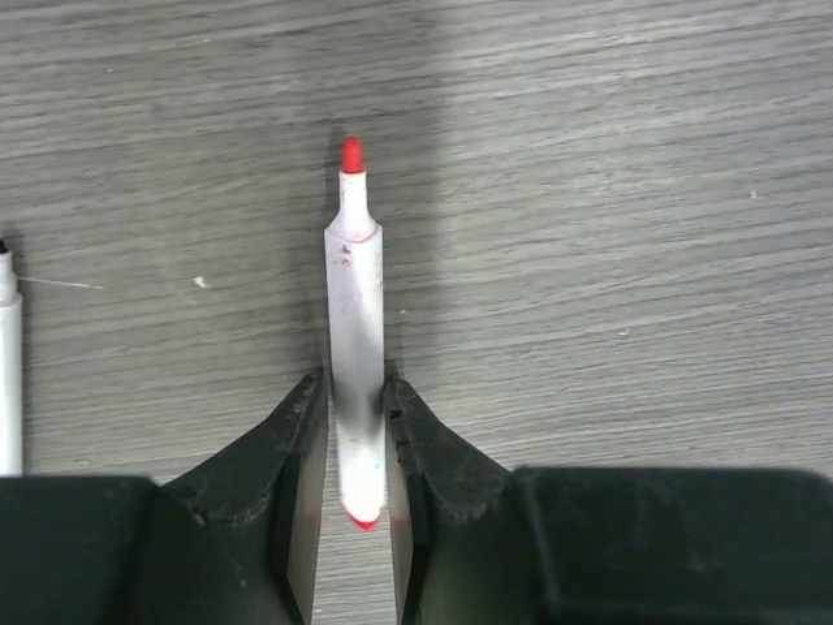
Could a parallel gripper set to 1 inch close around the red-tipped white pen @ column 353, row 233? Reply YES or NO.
YES
